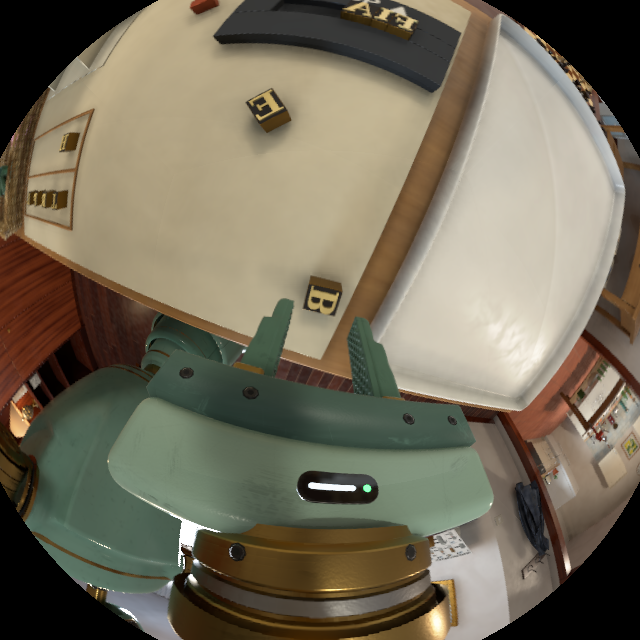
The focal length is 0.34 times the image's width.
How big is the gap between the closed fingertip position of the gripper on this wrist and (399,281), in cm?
8.0

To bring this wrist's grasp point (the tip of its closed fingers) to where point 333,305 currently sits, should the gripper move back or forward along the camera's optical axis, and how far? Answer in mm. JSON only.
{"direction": "forward", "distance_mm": 21}

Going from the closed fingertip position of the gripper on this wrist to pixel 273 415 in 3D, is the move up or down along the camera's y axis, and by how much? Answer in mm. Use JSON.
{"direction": "down", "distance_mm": 25}

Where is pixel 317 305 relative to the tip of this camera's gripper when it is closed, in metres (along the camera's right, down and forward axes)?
(-0.003, -0.012, 0.022)

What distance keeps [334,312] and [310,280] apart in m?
0.033

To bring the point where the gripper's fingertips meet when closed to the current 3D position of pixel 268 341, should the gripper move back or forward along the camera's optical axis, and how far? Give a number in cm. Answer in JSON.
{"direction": "back", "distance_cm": 5.4}

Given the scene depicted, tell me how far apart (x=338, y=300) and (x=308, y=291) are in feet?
0.083

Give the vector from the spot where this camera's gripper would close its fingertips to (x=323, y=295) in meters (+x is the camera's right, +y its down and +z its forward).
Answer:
(0.002, -0.020, 0.017)

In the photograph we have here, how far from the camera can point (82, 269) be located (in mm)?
185

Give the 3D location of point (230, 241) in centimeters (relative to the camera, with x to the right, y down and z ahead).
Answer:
(-7.9, -7.0, 17.1)

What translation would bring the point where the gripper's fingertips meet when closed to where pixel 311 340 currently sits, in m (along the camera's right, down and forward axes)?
(-0.010, 0.021, 0.067)

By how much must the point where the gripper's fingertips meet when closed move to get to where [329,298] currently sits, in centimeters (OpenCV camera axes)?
(0.6, -1.7, 1.9)

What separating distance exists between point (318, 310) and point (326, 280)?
27mm

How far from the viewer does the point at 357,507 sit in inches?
1.34

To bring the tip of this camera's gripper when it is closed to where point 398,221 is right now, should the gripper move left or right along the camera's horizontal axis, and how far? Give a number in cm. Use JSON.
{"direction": "right", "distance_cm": 6.8}

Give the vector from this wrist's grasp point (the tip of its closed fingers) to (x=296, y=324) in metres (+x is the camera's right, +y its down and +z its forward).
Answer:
(-0.024, 0.004, 0.058)

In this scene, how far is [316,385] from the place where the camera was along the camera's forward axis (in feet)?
4.591

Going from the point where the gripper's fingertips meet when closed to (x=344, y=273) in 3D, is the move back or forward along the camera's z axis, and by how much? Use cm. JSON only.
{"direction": "forward", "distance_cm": 3.2}

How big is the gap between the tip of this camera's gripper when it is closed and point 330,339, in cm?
6.9

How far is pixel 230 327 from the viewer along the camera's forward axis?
0.705ft
